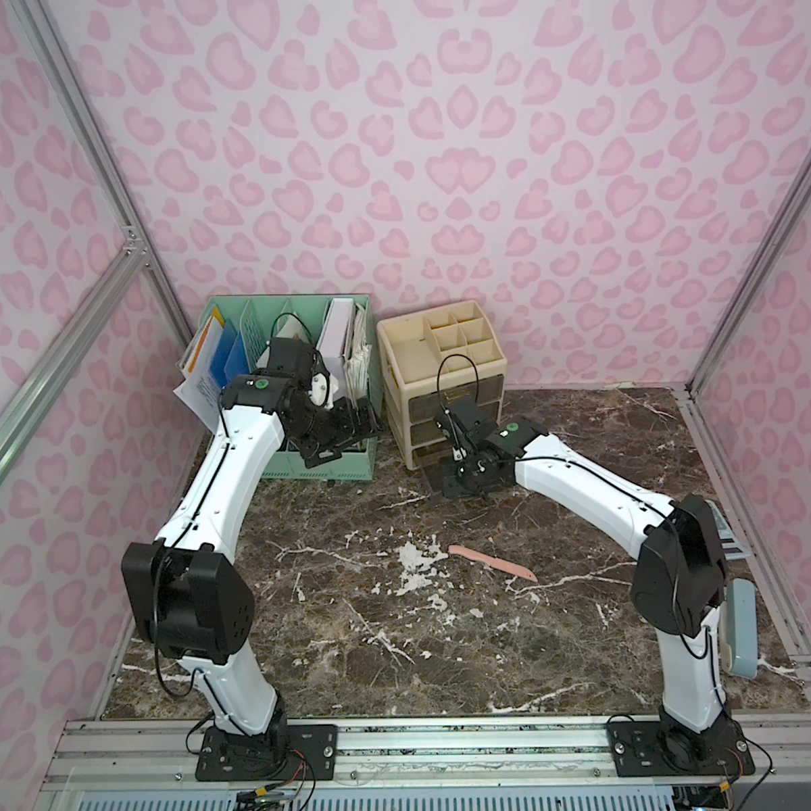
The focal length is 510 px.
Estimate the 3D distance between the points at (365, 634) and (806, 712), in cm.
70.8
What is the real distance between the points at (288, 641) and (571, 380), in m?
0.87
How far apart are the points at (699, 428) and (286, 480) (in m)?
0.95
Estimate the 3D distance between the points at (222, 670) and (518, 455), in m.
0.40
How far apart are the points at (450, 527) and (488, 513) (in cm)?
8.4
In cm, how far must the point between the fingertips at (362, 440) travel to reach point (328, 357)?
20.0
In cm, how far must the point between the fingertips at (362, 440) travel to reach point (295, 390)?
24.4
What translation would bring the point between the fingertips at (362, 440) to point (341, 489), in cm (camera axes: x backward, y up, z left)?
-21.0, -10.6, 7.1
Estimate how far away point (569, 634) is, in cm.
86.5
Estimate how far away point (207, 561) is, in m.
0.46
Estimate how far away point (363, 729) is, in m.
0.78
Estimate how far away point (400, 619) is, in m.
0.88
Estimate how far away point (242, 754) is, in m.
0.69
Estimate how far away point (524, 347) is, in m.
1.19
